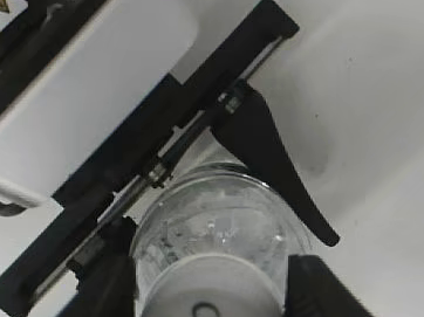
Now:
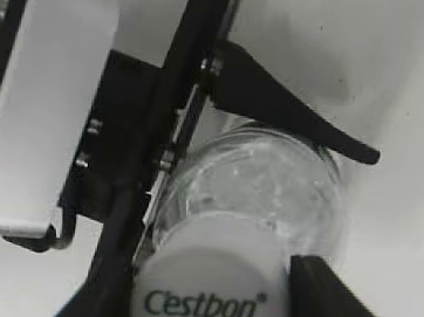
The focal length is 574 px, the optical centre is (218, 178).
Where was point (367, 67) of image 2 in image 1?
[346, 154]
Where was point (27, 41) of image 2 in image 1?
[106, 23]
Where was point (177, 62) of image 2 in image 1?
[201, 88]
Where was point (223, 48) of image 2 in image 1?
[244, 91]
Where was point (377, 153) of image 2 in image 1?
[337, 238]
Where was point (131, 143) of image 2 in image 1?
[132, 146]
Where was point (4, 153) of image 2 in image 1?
[35, 119]
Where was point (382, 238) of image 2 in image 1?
hidden
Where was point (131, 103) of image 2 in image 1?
[145, 108]
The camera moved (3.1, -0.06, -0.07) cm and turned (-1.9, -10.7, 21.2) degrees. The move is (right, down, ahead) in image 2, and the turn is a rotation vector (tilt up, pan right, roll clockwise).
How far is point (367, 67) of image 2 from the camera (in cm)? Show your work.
Same point in image 1: (346, 154)
Lens distortion: small
Corrected for the turn = (346, 154) rotated by (1.9, 10.7, -21.2) degrees = (440, 65)
Shift in x = 440 - 367 = 73 px
Pixels from centre = 440 - 218 = 222 px
Depth = (focal length * move right - pixels from centre * move ahead) / shift = (574 * 3.1 - 222 * (-0.07)) / 73 = (1779.4 - (-15.54)) / 73 = 1794.94 / 73 = 24.6 cm
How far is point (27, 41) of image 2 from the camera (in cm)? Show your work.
Same point in image 1: (106, 23)
Lens distortion: small
Corrected for the turn = (106, 23) rotated by (1.9, 10.7, -21.2) degrees = (161, 38)
Shift in x = 161 - 27 = 134 px
Pixels from centre = 161 - 218 = -57 px
Depth = (focal length * move right - pixels from centre * move ahead) / shift = (574 * 3.1 - (-57) * (-0.07)) / 134 = (1779.4 - 3.99) / 134 = 1775.41 / 134 = 13.2 cm
